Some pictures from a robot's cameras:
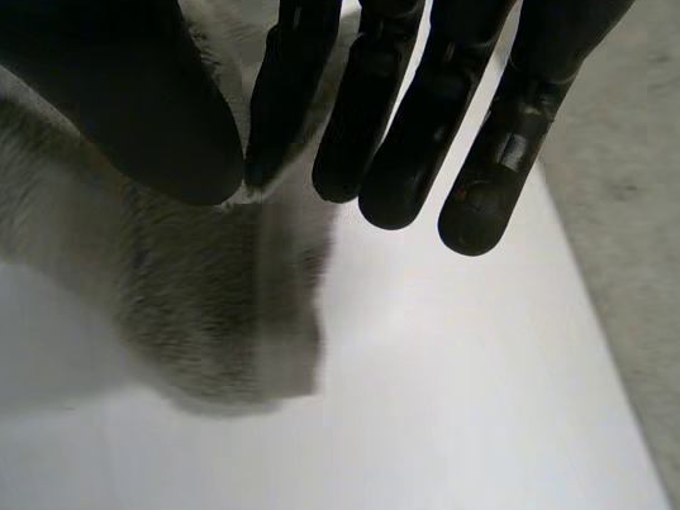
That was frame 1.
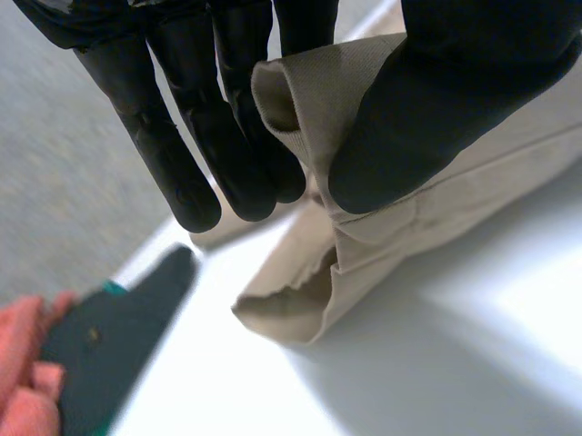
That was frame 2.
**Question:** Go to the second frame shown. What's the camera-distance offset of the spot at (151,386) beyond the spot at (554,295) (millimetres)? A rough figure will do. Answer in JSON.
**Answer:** {"answer_mm": 145}

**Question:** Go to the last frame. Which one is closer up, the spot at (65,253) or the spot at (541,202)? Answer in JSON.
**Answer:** {"answer": "spot at (541,202)"}

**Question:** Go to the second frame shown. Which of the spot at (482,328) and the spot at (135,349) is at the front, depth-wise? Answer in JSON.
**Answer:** {"answer": "spot at (482,328)"}

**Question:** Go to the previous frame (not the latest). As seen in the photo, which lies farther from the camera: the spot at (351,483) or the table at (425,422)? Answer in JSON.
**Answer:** {"answer": "table at (425,422)"}

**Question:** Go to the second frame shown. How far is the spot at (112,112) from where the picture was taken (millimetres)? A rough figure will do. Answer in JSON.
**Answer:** {"answer_mm": 617}

